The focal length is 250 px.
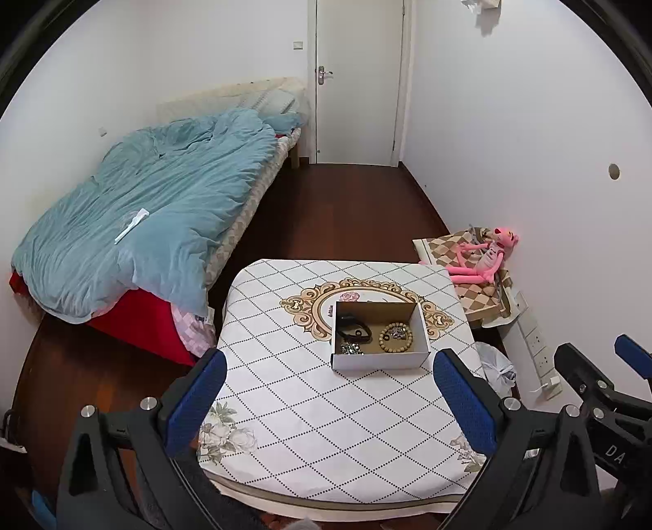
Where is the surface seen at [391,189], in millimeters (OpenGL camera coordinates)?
(575, 664, -2096)

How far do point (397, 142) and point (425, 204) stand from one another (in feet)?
2.99

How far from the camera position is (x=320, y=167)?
2.46 m

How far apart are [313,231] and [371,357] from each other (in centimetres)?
124.4

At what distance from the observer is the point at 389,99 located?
201.0 cm

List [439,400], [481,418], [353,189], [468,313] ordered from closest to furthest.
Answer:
[481,418]
[439,400]
[468,313]
[353,189]

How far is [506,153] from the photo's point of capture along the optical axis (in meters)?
0.82

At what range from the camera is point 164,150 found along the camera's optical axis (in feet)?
4.88

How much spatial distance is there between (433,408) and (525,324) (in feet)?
2.18

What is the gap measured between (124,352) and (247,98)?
222.3 cm

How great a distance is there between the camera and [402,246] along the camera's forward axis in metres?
1.50

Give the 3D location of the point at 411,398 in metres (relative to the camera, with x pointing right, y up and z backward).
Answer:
(0.164, -0.253, -0.413)

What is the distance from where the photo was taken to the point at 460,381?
0.08 meters

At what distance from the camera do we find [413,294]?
0.61 metres

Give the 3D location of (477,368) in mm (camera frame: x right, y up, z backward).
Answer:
(333, -222, -446)

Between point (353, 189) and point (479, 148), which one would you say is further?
point (353, 189)

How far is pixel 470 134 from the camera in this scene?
1.09 meters

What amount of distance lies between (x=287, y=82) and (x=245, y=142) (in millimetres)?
1166

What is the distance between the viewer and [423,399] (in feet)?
1.34

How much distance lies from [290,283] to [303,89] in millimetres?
2060

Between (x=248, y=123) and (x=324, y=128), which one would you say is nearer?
(x=248, y=123)

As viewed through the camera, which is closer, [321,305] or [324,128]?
[321,305]

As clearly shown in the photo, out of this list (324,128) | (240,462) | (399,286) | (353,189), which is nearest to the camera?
(240,462)
